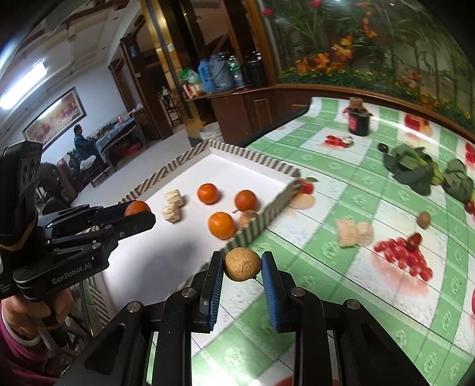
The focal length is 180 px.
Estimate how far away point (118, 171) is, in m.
2.876
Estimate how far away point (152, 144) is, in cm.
330.6
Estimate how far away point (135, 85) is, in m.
2.477
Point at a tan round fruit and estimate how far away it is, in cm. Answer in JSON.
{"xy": [242, 264], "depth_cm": 10.9}
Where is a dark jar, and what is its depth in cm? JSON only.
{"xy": [358, 120], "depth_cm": 31.9}
